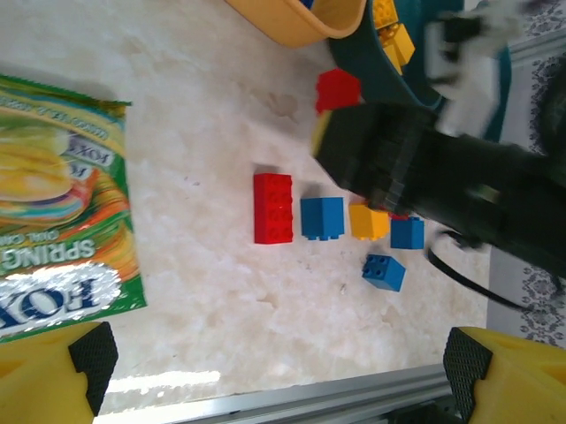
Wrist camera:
If you stood in front of the camera looking at it, would the white arm link @ [460, 63] be on your left? yes
If the arm reached for the image centre instead of the white arm link @ [460, 63], which way would it need to shift to reach the white arm link @ [460, 63], left or right? right
If this photo were rotated 180 degrees, which would then sit nearer the bottom edge, the white arm link @ [460, 63] or the snack packet @ [54, 291]? the white arm link
Cropping slivers off the image's lower edge, which object is lost sooner, the snack packet @ [54, 291] or the white arm link @ [460, 63]? the snack packet
